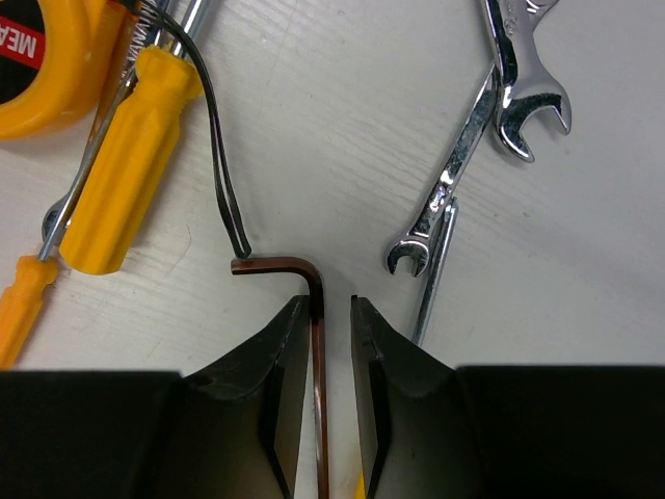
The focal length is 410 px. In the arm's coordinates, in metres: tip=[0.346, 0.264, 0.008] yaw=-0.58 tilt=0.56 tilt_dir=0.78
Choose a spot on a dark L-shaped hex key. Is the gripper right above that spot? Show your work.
Dark L-shaped hex key: pixel (301, 268)
Spot straight below the gripper: (328, 302)
Offset right in the image ≈ -0.009 m
Offset up in the image ≈ 0.014 m
Image right, in the arm's axes = (cos(yaw), sin(yaw)) = (cos(-0.58), sin(-0.58)) = (0.836, -0.548)
Image up, in the arm's axes = (-sin(yaw), cos(yaw)) = (0.548, 0.836)
Move = offset right * image right + offset up * image up = -0.009 * (0.836, -0.548) + 0.014 * (0.548, 0.836) = (0.000, 0.017) m
Goal = tip + move = (0.346, 0.264) + (0.000, 0.017) = (0.346, 0.281) m
Distance to move = sqrt(0.000^2 + 0.017^2) = 0.017 m
Lined up (within 0.02 m)? 0.017 < 0.02, so yes
